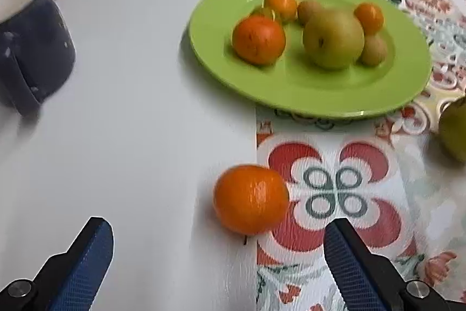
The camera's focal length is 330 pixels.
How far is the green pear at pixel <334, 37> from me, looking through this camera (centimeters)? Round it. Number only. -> 23
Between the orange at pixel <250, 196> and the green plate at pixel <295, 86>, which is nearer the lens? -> orange
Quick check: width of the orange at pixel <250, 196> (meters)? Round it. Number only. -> 0.04
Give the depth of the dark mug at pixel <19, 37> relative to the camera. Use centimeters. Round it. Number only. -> 21
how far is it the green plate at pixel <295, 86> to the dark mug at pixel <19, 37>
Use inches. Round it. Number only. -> 8
